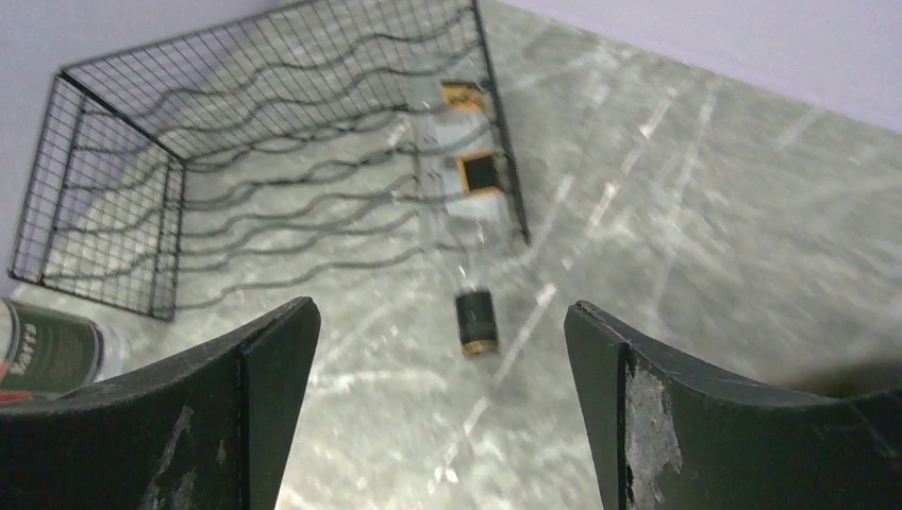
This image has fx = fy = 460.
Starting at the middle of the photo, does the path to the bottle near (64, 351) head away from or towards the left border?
towards
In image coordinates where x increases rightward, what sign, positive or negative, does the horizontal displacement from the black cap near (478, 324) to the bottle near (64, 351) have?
negative
